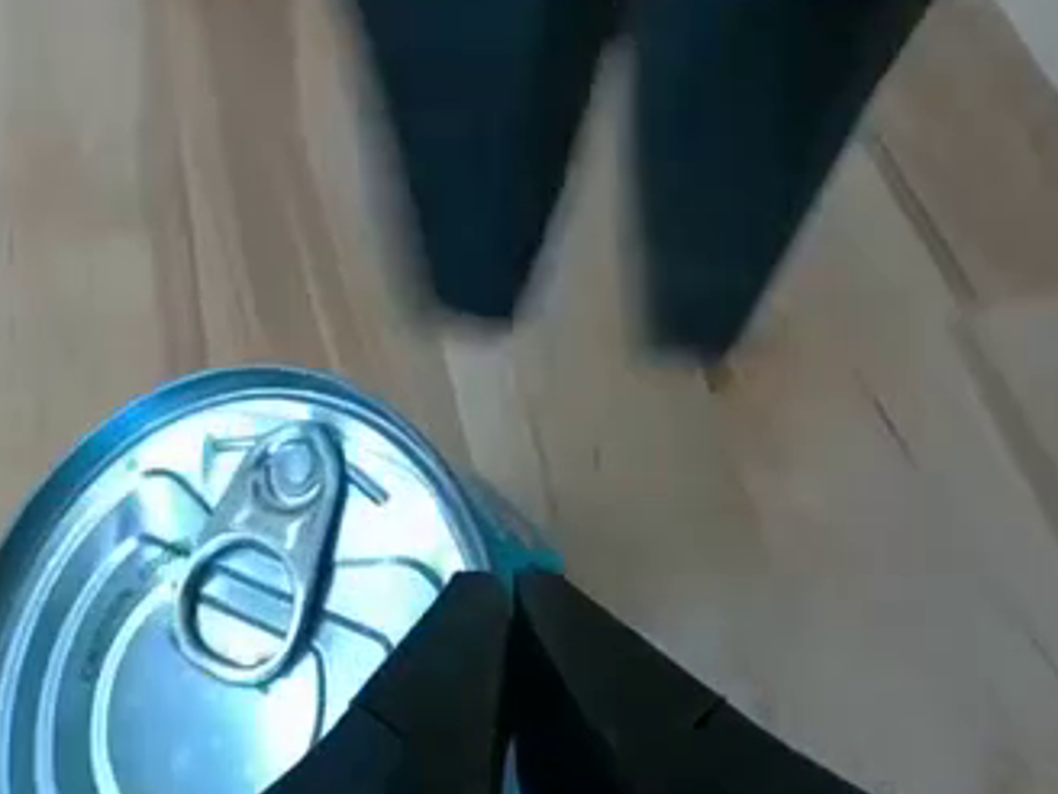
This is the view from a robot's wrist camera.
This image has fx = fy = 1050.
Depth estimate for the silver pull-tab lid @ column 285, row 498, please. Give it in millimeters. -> 128 mm
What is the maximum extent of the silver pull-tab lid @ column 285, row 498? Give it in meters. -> 0.032 m
